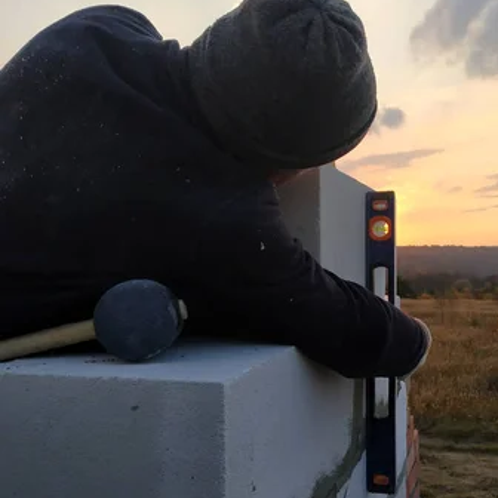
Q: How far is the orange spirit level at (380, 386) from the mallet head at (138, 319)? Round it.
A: Approximately 0.9 m.
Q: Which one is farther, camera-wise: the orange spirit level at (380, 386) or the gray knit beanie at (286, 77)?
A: Farther: the orange spirit level
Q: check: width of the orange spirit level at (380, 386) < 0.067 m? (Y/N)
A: Y
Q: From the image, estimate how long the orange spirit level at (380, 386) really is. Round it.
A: 0.6 m, roughly.
